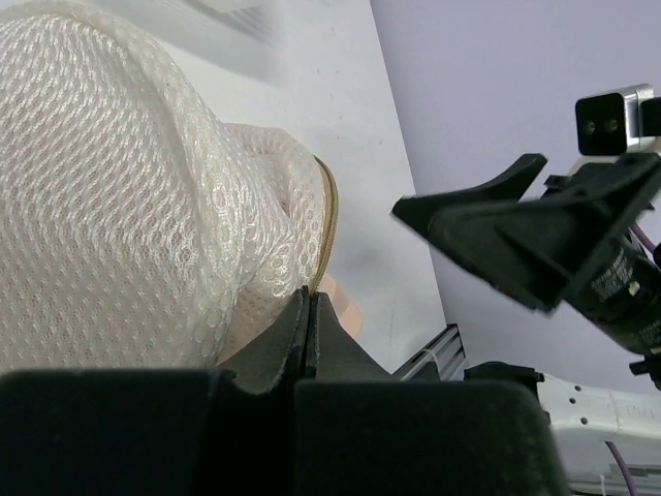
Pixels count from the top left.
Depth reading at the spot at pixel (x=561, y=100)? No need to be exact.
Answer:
approximately 0.68 meters
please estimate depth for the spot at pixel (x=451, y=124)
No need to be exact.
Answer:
approximately 0.77 meters
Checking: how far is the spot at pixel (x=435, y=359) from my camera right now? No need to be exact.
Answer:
approximately 0.64 meters
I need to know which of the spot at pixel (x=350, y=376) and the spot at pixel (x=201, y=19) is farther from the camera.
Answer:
the spot at pixel (x=201, y=19)
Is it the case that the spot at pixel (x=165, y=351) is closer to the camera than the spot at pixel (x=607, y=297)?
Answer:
yes
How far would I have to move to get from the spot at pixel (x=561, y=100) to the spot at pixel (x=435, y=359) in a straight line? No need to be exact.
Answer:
approximately 0.48 meters
